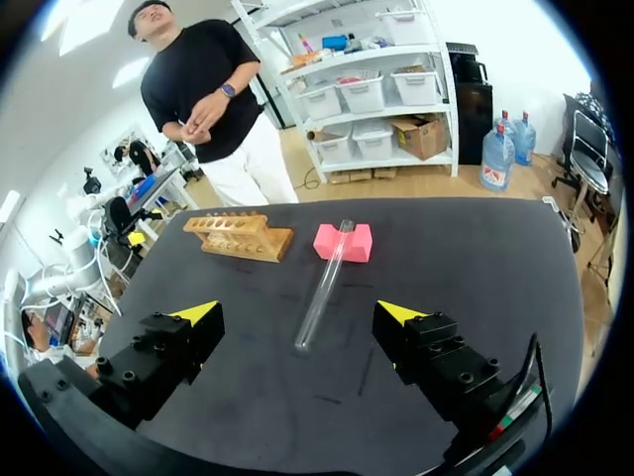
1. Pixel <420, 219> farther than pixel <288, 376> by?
8.4cm
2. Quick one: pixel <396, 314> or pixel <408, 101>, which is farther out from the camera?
pixel <408, 101>
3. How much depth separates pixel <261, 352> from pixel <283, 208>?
20.7cm
